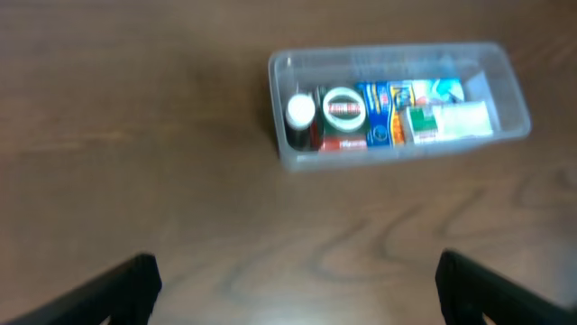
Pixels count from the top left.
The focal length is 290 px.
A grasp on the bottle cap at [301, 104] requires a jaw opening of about 0.03m.
